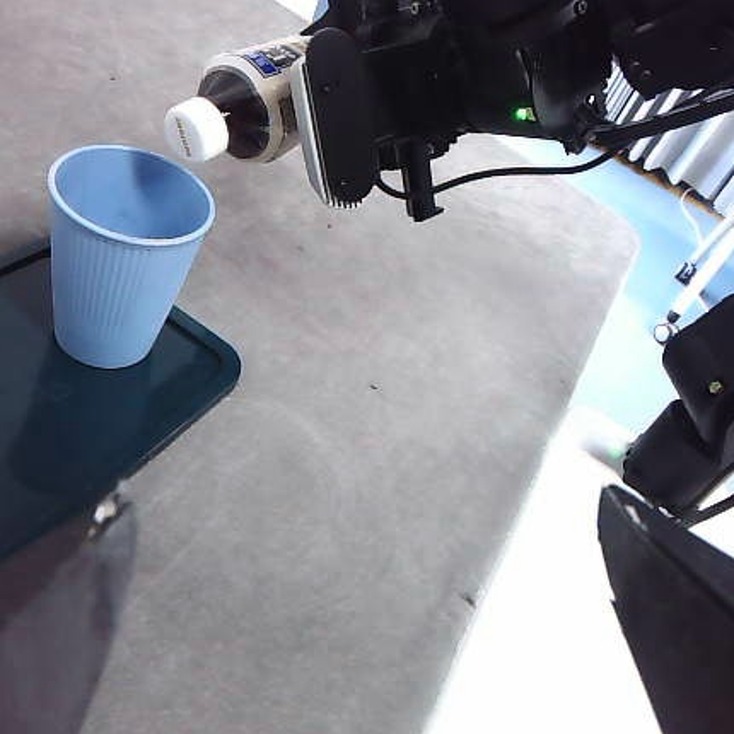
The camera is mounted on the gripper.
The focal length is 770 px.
> Would the blue cup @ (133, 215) be cut away before the middle if you cropped the photo bit by bit from its right side?
no
> With pixel x increasing to the right, is the blue cup's x-coordinate minus the image centre's x positive or negative?
negative
